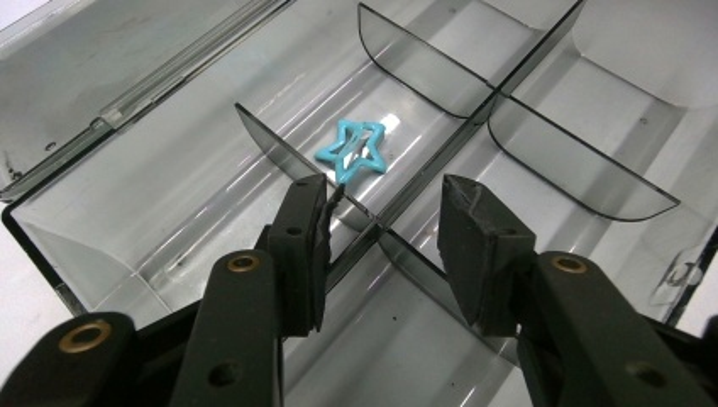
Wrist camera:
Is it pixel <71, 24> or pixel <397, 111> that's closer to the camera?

Pixel <397, 111>

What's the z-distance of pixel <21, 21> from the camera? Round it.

7 inches

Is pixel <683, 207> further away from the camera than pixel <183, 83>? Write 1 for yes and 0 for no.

1

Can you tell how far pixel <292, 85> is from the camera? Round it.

6 inches

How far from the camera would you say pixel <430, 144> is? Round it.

5 inches

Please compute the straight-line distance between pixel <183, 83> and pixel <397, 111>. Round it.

3 inches

